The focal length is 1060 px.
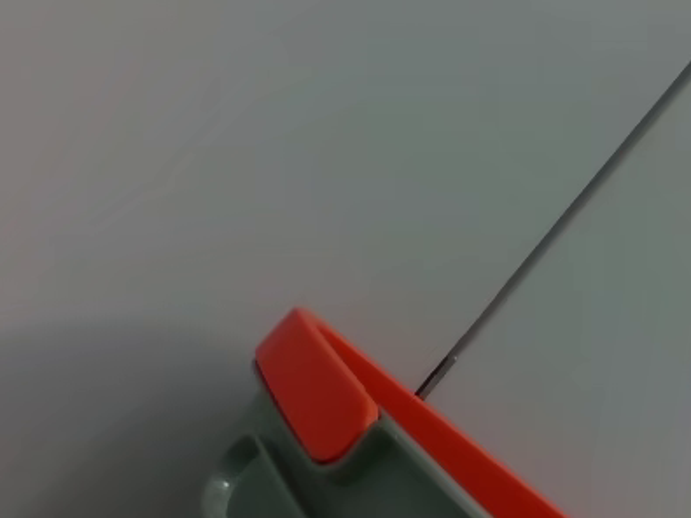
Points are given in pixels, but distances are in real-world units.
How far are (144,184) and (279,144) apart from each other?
0.056 metres

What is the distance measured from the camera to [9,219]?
403mm

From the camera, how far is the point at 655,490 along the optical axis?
0.543m

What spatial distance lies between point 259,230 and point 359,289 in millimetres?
53

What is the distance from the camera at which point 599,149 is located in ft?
1.584

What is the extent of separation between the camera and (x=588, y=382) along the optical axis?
1.679 ft

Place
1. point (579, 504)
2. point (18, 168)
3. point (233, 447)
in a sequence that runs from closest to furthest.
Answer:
point (233, 447), point (18, 168), point (579, 504)

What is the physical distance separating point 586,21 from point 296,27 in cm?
13.2

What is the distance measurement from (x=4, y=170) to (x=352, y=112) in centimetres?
13.8

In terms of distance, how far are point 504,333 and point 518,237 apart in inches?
1.79

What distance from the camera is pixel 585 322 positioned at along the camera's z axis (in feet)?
1.651

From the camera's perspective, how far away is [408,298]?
0.467 m

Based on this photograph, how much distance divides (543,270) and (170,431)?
182 millimetres

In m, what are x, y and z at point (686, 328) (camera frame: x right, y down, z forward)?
(0.168, 0.034, 0.524)

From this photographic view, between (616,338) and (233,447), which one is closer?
(233,447)

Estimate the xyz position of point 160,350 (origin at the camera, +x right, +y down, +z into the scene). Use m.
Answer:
(-0.076, 0.038, 0.435)

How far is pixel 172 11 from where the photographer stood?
1.329 feet

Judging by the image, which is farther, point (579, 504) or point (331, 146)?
point (579, 504)

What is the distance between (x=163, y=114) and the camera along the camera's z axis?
1.354 ft

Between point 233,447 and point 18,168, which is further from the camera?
point 18,168

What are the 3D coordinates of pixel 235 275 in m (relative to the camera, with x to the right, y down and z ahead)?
(-0.045, 0.007, 0.438)

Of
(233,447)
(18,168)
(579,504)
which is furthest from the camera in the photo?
(579,504)

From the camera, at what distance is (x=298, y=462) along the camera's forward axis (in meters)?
0.304
